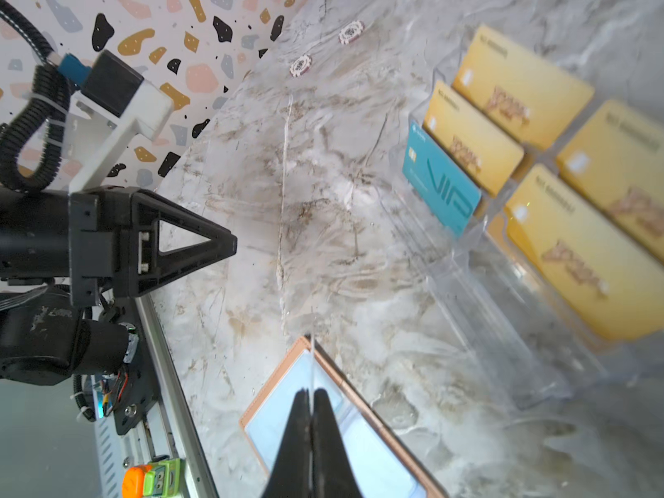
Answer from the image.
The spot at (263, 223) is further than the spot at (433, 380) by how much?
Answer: ~0.137 m.
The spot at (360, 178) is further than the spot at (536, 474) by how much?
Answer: ~0.138 m.
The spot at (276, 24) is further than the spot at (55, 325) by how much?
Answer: ~0.287 m.
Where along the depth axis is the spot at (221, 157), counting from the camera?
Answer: ~0.458 m.
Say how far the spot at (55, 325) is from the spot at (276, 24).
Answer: ~0.618 m.
